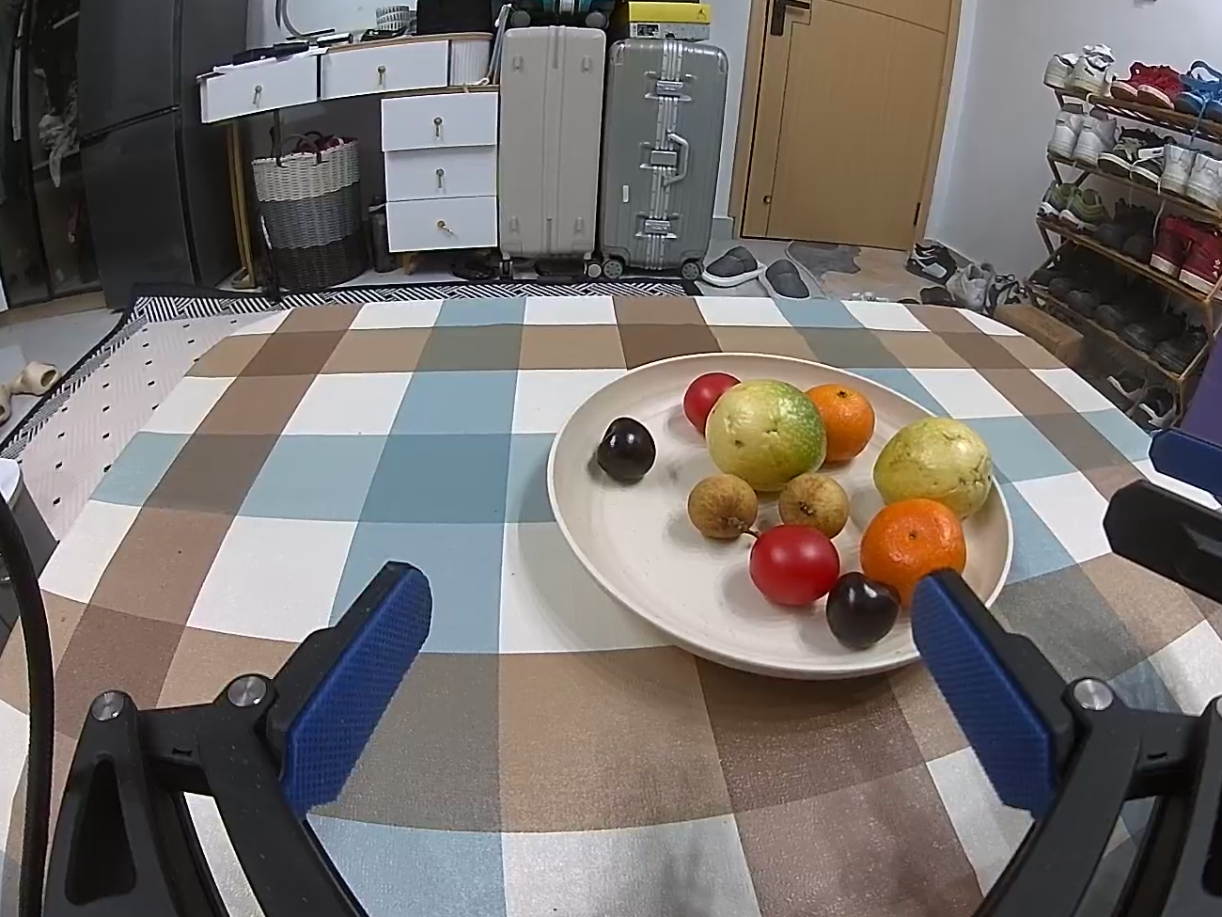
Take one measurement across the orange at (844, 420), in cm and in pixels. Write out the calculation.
Physical size ≈ 3.6 cm
Endpoints: (834, 384), (855, 456)
Size in pixels = √((855 - 834)² + (456 - 384)²) = 75 px
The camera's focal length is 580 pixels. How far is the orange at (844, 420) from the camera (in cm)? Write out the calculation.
Distance from the camera = focal length × physical size / size in pixels = 580 × 3.6 / 75 = 27.8 cm
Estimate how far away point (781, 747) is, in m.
0.153
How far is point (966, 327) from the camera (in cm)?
47.4
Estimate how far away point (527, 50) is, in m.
1.350
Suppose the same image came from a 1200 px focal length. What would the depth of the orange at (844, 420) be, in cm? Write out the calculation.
Distance from the camera = focal length × physical size / size in pixels = 1200 × 3.6 / 75 = 57.6 cm
